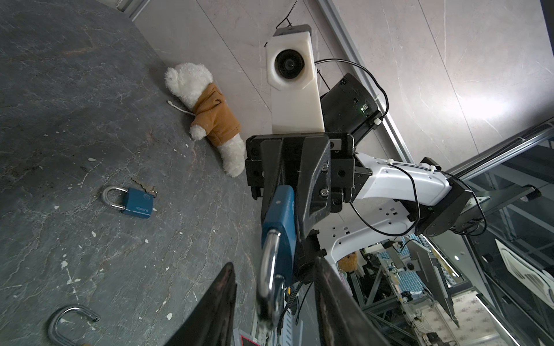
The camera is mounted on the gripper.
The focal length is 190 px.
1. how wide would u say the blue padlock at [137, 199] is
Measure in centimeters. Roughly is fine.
3
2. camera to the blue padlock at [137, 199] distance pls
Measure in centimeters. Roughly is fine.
28
